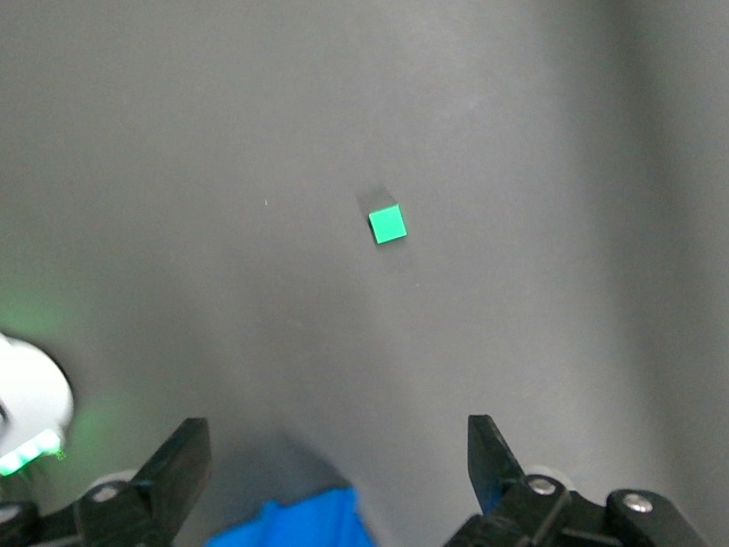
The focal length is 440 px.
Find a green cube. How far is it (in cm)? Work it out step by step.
Pixel: (385, 221)
Edge pixels: (382, 208), (392, 238)
Size in the image = sqrt((392 - 382)^2 + (238 - 208)^2) = 32 px
Real size ≈ 3.7 cm
Distance = focal length * real size / size in the image = 440 * 3.7 / 32 = 50.9 cm
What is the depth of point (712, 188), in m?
0.493
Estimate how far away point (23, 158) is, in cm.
55.1
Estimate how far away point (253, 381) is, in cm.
59.8
